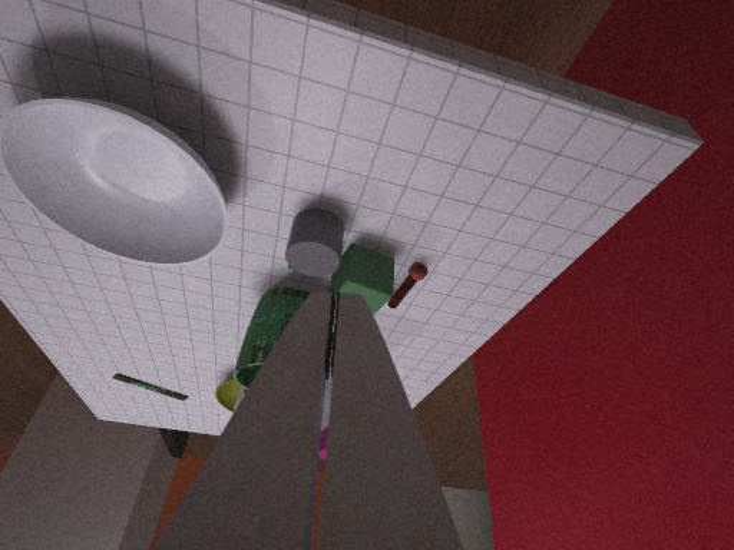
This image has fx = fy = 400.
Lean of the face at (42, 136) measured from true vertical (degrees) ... 42
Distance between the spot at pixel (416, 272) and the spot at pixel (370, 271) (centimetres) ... 4.2
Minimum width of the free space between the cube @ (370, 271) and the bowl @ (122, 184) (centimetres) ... 9.4
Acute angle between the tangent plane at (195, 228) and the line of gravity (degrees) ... 44
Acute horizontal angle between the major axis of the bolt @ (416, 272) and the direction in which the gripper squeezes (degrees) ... 71
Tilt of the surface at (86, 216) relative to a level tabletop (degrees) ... 54
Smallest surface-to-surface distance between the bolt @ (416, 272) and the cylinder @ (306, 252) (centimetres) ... 6.5
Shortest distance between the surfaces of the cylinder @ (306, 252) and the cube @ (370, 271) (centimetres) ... 1.0
